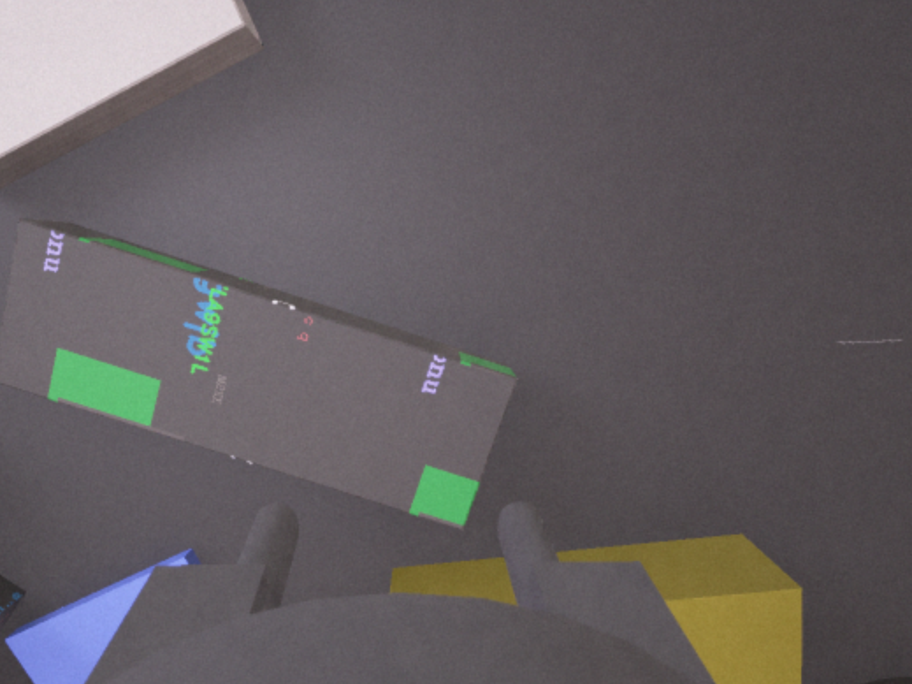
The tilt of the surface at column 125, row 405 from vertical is 90°.
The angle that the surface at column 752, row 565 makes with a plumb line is 0°.
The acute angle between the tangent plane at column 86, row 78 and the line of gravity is 90°.
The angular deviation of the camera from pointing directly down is 8°.
